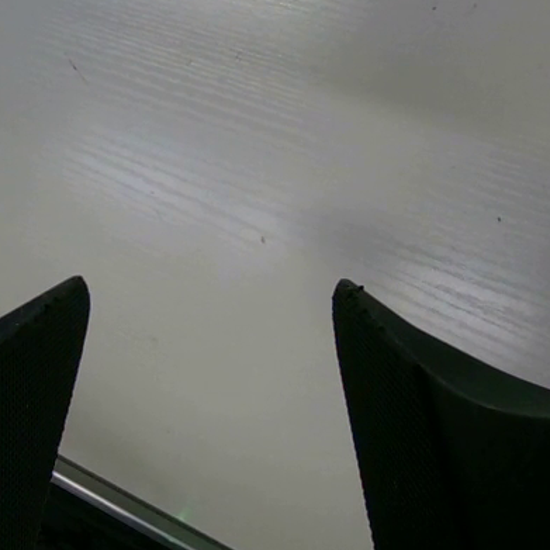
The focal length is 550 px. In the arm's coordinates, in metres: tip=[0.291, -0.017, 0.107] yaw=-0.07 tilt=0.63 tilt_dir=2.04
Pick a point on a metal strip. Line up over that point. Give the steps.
Metal strip: at (148, 519)
Spot straight below the gripper: (298, 194)
Error right in the picture ≈ -0.086 m
Error up in the picture ≈ -0.221 m
Picture right, in the arm's axes = (cos(yaw), sin(yaw)) = (cos(-0.07), sin(-0.07)) = (0.998, -0.070)
Picture up, in the arm's axes = (-sin(yaw), cos(yaw)) = (0.070, 0.998)
Move = error right × picture right + error up × picture up = -0.086 × (0.998, -0.070) + (-0.221) × (0.070, 0.998) = (-0.101, -0.215) m
New position = tip + move = (0.291, -0.017) + (-0.101, -0.215) = (0.190, -0.232) m
Distance to move = √((-0.101)² + (-0.215)²) = 0.238 m
Lined up before moving (within 0.02 m)? 0.238 ≥ 0.02, so no
